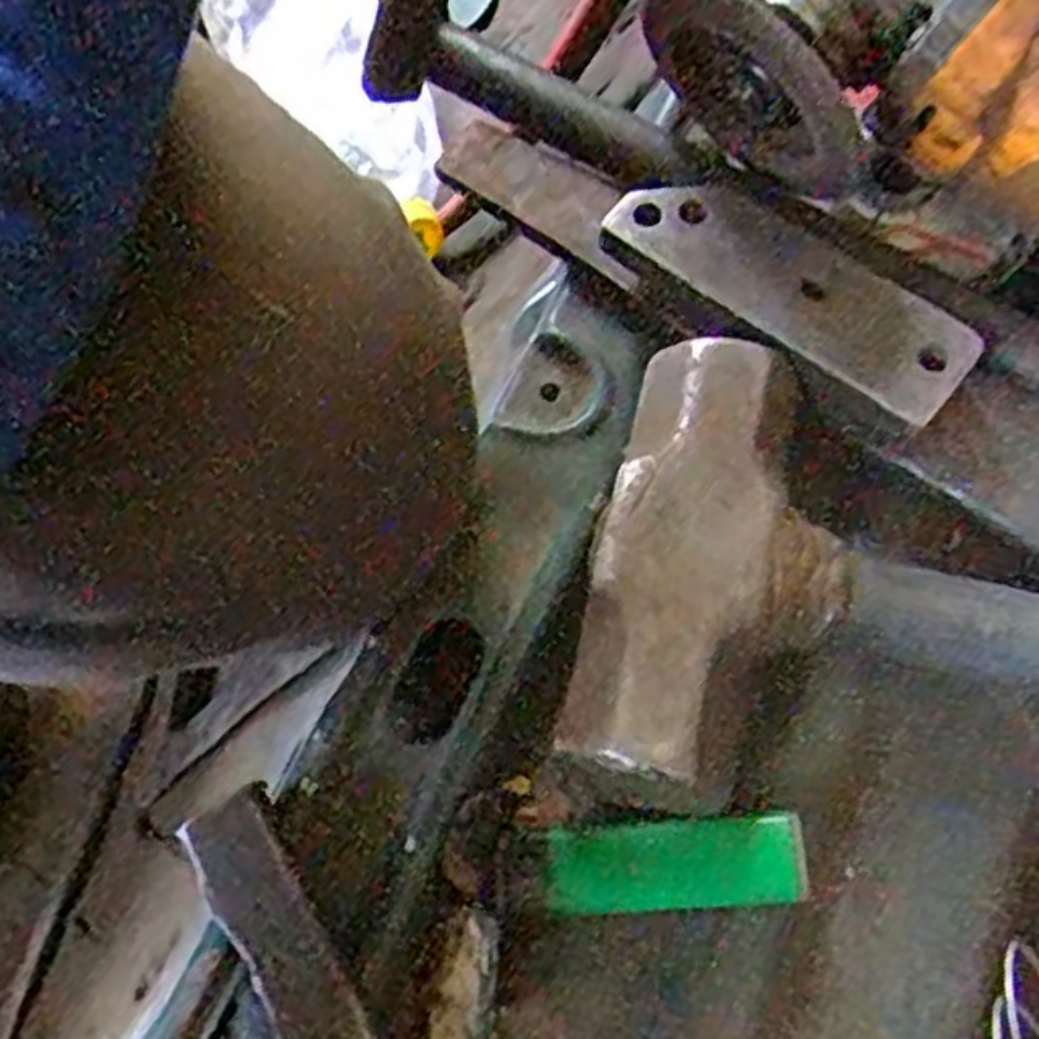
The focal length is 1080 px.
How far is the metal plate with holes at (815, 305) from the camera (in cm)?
31.7
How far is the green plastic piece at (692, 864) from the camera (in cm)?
28.2
